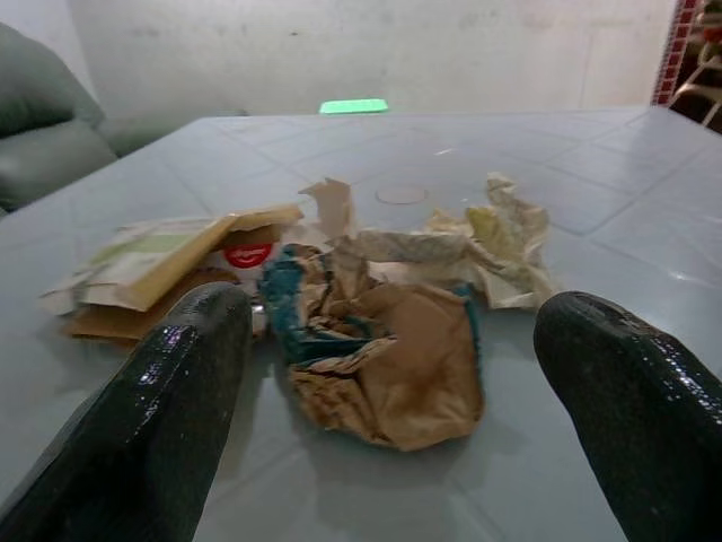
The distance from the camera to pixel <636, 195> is 40.3 centimeters.
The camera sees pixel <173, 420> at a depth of 6.4 centimeters.
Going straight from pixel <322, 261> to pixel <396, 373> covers 8.0 centimeters.
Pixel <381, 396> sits 18.6 centimeters from the camera.
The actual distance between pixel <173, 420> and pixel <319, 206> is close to 28.0 centimeters.
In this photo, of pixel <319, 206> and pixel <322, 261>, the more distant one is pixel <319, 206>.
